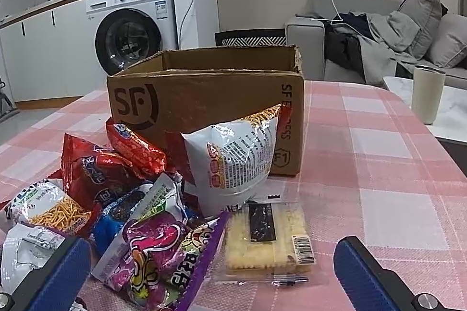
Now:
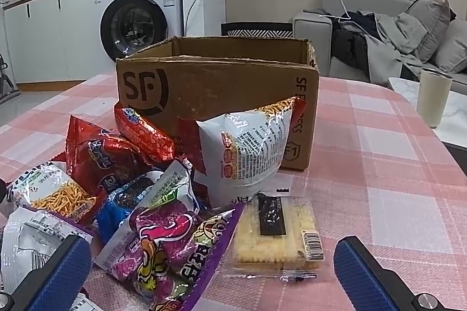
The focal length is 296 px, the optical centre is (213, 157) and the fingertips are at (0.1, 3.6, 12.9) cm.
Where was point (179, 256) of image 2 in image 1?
[168, 265]
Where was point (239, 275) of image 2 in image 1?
[231, 282]
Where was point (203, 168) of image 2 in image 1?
[192, 179]
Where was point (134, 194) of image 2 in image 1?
[128, 207]
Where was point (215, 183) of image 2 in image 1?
[205, 192]
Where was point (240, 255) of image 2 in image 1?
[231, 262]
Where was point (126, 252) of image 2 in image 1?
[121, 263]
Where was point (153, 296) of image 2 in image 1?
[146, 305]
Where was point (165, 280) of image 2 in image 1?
[157, 289]
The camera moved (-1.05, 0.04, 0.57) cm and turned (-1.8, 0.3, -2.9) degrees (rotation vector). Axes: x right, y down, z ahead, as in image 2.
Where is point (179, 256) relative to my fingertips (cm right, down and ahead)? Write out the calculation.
Match in image 1: (168, 265)
Lens distortion: too large to triangulate
Depth ≈ 15.1 cm
Right of the camera ≈ -1.8 cm
Down from the camera ≈ 5.3 cm
From the fingertips = (right, down, depth) - fingertips = (-1.8, 5.3, 15.1) - (0.1, 3.6, 12.9) = (-1.9, 1.7, 2.2) cm
Between the fingers? no
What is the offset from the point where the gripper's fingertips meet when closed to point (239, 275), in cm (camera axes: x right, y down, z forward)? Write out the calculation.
Match in image 1: (231, 282)
Lens distortion: too large to triangulate
Depth ≈ 19.5 cm
Right of the camera ≈ 1.9 cm
Down from the camera ≈ 8.3 cm
From the fingertips = (right, down, depth) - fingertips = (1.9, 8.3, 19.5) - (0.1, 3.6, 12.9) = (1.8, 4.7, 6.6) cm
Between the fingers? no
